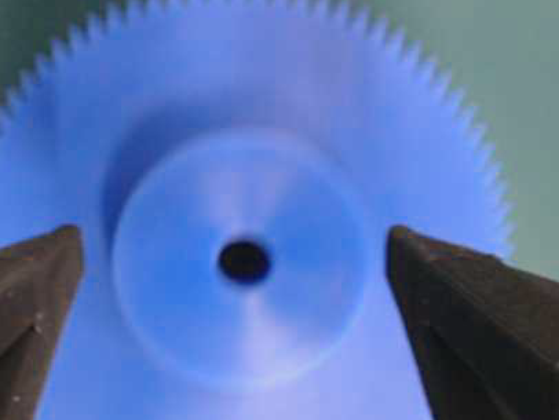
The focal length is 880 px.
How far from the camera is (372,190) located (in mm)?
198

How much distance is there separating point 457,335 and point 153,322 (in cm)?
8.2

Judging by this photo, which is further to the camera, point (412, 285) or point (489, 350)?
point (412, 285)

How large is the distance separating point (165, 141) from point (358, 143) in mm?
43

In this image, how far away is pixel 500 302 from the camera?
0.387ft

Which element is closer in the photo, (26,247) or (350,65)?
(26,247)

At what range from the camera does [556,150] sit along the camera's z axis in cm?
21.8

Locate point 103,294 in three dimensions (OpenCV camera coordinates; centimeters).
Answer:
(-3.8, 1.8, 19.1)

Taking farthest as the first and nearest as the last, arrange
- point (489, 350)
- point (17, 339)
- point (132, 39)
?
point (132, 39)
point (17, 339)
point (489, 350)

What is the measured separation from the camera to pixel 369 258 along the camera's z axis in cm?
19.7

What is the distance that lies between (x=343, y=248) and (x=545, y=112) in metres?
0.064

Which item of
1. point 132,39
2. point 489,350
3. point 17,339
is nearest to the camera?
point 489,350

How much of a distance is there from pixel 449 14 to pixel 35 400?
133mm

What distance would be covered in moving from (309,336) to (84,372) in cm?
5.0

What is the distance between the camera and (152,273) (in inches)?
7.50

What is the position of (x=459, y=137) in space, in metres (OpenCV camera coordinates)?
(0.041, -0.017, 0.201)

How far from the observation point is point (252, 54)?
191mm

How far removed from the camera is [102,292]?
191 mm

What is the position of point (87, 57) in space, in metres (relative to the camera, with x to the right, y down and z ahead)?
(-0.042, -0.033, 0.189)

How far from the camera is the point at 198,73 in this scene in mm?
190

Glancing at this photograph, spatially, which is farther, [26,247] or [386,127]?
[386,127]

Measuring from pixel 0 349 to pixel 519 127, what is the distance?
0.462ft

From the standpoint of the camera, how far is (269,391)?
0.644 feet
